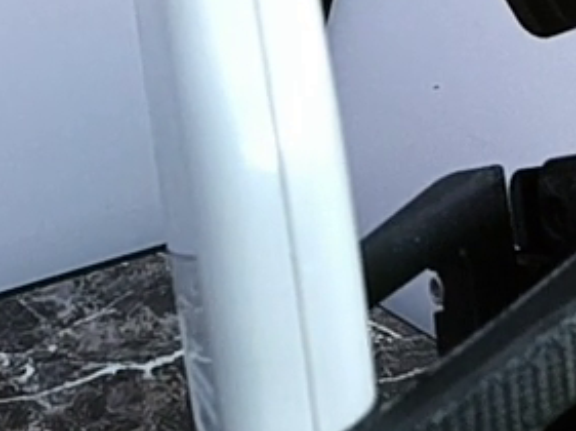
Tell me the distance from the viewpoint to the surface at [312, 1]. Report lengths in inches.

~2.8 inches

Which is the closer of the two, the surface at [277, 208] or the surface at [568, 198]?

The surface at [277, 208]

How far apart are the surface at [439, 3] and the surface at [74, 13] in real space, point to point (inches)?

~14.9 inches

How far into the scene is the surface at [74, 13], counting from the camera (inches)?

~23.0 inches

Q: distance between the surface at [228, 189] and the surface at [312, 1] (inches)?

~0.9 inches

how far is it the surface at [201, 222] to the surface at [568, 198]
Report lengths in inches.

~3.5 inches

